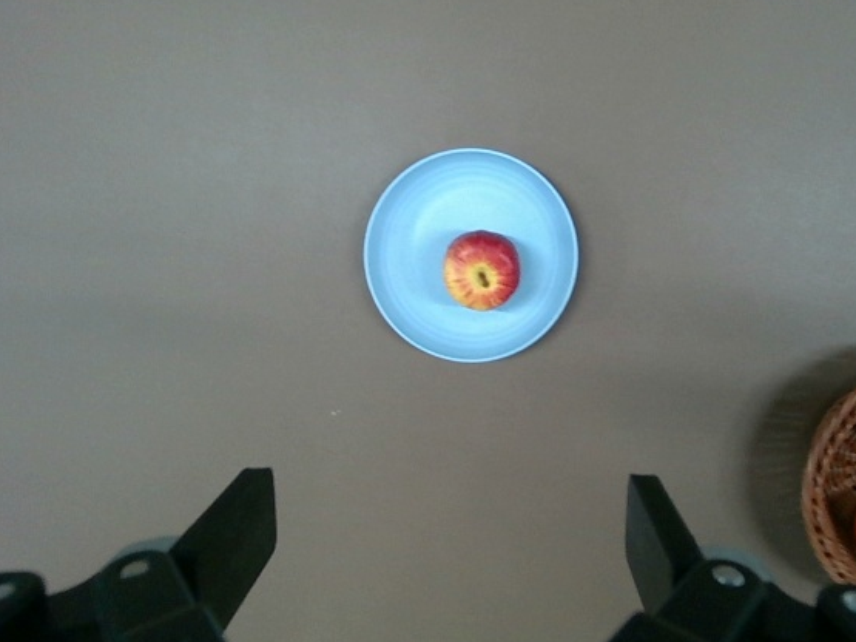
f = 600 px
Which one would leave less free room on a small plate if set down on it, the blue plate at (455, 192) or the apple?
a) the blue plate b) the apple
a) the blue plate
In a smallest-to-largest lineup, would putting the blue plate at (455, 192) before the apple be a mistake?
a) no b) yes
b) yes
